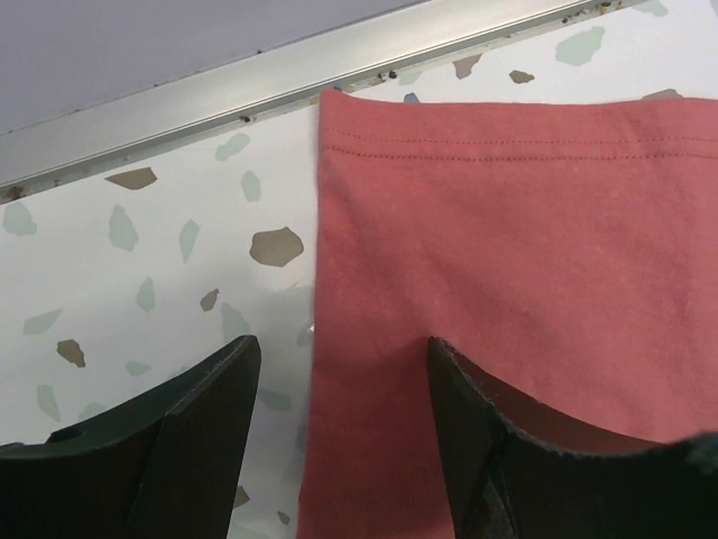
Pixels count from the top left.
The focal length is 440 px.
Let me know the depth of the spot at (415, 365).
0.153 metres

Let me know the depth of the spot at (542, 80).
0.161 metres

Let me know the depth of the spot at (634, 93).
0.160 metres

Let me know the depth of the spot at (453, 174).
0.157 metres

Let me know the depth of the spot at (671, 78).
0.160 metres

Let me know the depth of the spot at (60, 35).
0.154 metres

